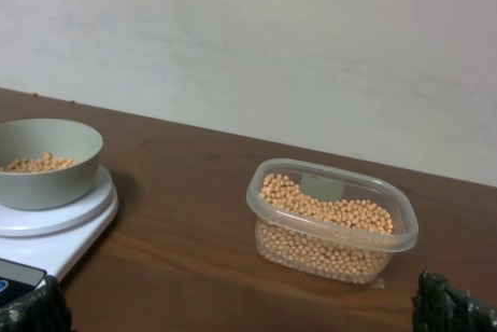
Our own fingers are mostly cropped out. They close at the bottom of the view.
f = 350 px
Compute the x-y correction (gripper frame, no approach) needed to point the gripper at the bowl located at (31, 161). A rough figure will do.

It's 214 millimeters left and 53 millimeters down.

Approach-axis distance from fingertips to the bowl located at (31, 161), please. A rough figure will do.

269 millimeters more.

